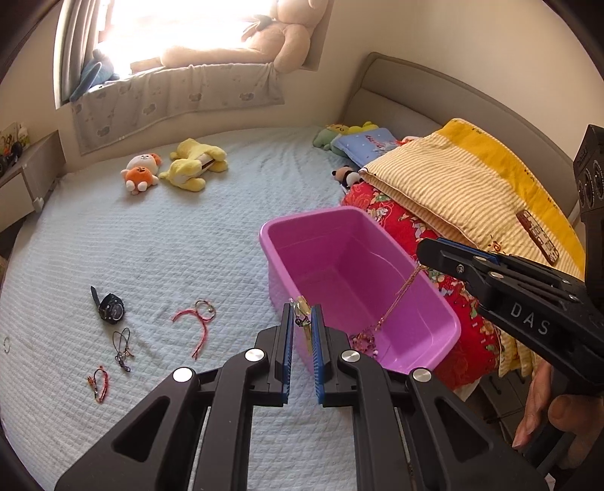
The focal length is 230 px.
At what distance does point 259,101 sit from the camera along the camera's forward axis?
106.7 centimetres

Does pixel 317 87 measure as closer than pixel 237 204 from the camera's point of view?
No

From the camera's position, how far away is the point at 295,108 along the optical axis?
3.976 feet

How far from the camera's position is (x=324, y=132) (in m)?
1.11

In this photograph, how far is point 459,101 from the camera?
72.9 centimetres

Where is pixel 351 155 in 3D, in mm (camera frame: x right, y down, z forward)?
(219, -433, 956)

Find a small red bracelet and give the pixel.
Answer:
(100, 383)

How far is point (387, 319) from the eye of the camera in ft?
1.62

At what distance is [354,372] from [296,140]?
125.5 cm

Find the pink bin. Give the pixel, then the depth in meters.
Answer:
(340, 257), 0.585 meters

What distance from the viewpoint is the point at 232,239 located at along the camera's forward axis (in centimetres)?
61.5

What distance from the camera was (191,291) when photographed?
0.48m

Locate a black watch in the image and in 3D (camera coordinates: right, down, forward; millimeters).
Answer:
[110, 307], at (-410, 117, 359)

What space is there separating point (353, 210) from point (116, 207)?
76.2cm

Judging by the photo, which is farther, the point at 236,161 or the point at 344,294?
the point at 236,161

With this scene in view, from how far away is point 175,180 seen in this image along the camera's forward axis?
2.256 ft

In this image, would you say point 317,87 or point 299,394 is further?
point 317,87

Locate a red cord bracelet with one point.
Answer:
[203,318]

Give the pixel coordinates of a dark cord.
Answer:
[123,348]

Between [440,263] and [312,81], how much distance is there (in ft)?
4.69

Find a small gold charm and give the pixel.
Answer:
(303, 305)

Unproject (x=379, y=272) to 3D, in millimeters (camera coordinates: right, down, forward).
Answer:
(170, 44, 494)

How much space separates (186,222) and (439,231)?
26.11 inches
